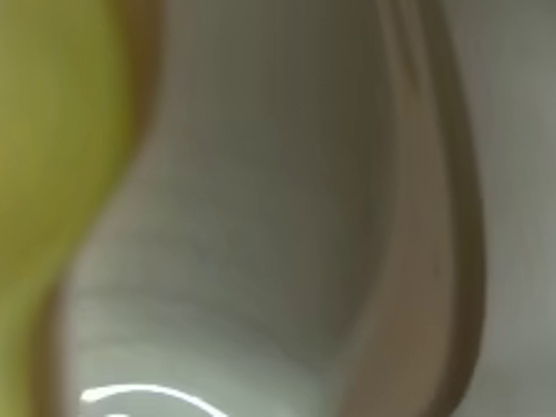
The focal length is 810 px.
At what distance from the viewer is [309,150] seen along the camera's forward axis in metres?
0.101

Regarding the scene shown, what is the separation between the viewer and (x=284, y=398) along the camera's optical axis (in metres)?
0.110

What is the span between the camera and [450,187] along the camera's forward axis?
98 millimetres

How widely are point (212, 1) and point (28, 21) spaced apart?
2.1 cm

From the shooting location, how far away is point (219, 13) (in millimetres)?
96

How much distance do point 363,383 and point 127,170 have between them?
4.1 cm

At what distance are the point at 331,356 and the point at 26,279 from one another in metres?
0.041

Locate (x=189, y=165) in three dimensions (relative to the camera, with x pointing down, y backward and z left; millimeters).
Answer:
(-5, -102, 11)

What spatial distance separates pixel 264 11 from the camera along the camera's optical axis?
0.096 meters

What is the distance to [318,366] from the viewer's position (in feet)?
0.353

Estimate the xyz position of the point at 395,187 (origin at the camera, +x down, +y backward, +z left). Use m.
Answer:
(-0.003, -0.100, -0.015)

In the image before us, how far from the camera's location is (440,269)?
10.1 centimetres

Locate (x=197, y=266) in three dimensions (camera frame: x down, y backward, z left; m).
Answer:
(0.008, -0.106, 0.010)

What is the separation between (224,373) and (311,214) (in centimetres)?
2.6

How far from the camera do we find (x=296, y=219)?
0.104 meters

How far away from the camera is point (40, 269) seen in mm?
105

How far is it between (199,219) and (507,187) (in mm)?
39

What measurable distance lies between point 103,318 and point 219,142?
2.9 centimetres
